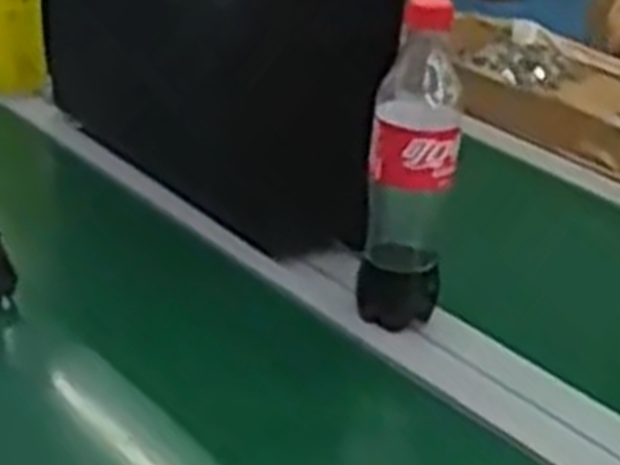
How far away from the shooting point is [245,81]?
1.069 meters

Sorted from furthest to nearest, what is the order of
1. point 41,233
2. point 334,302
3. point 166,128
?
point 41,233 → point 166,128 → point 334,302

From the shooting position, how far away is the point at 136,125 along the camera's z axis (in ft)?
3.963

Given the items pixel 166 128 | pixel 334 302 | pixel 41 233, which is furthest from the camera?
pixel 41 233

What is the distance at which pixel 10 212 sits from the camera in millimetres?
1327

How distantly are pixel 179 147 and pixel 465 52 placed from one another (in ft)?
1.573

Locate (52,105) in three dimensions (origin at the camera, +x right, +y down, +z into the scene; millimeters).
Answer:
(-261, -130, 1320)

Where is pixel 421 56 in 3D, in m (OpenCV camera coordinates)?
(0.077, -0.122, 0.881)

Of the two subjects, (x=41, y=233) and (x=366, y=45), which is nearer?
(x=366, y=45)

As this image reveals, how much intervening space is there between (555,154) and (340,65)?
0.314 metres

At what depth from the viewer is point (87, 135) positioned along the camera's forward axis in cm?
128.5

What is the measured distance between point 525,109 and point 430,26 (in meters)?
0.408

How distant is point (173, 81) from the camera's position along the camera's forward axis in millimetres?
1140

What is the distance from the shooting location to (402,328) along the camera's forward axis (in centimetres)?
96.1

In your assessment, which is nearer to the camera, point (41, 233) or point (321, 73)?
point (321, 73)

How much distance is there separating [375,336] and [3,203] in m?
0.547

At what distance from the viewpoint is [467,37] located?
1574 millimetres

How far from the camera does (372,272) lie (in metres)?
0.951

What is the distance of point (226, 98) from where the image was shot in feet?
3.578

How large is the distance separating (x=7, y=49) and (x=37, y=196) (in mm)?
171

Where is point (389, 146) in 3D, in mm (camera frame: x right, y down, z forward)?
(56, -60, 892)

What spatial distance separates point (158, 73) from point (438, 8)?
0.366 meters

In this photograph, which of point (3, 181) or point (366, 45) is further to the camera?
point (3, 181)
